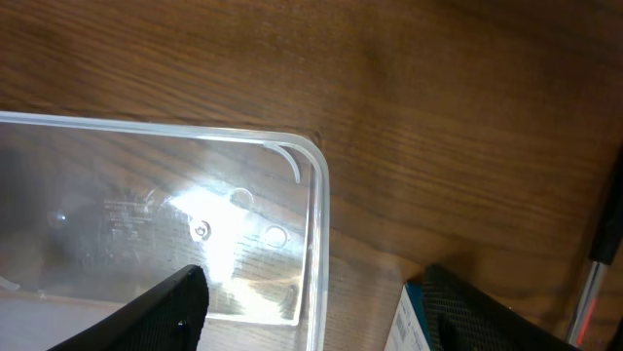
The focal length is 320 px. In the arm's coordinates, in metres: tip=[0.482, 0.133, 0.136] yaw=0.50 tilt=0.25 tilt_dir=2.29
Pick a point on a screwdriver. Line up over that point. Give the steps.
Screwdriver: pixel (606, 240)
Where the gripper would land: (320, 186)
Error right in the image ≈ 0.193 m
Error up in the image ≈ -0.030 m
Image right, in the arm's axes = (cos(yaw), sin(yaw)) = (cos(0.50), sin(0.50)) = (0.878, 0.479)
Image up, in the arm's axes = (-sin(yaw), cos(yaw)) = (-0.479, 0.878)
Move = error right · image right + error up · image up = 0.193 · (0.878, 0.479) + (-0.030) · (-0.479, 0.878) = (0.184, 0.066) m
Goal = tip + move = (0.482, 0.133) + (0.184, 0.066) = (0.666, 0.199) m
Distance to move = √(0.184² + 0.066²) = 0.195 m
Already lined up (within 0.02 m)? 0.195 ≥ 0.02, so no
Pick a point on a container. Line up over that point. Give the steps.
Container: pixel (137, 199)
Where the gripper would land: (320, 186)
Error right in the image ≈ -0.146 m
Error up in the image ≈ -0.014 m
Image right, in the arm's axes = (cos(yaw), sin(yaw)) = (cos(0.50), sin(0.50)) = (0.878, 0.479)
Image up, in the arm's axes = (-sin(yaw), cos(yaw)) = (-0.479, 0.878)
Move = error right · image right + error up · image up = -0.146 · (0.878, 0.479) + (-0.014) · (-0.479, 0.878) = (-0.121, -0.082) m
Goal = tip + move = (0.482, 0.133) + (-0.121, -0.082) = (0.361, 0.051) m
Distance to move = √((-0.121)² + (-0.082)²) = 0.146 m
Already lined up (within 0.02 m)? 0.146 ≥ 0.02, so no
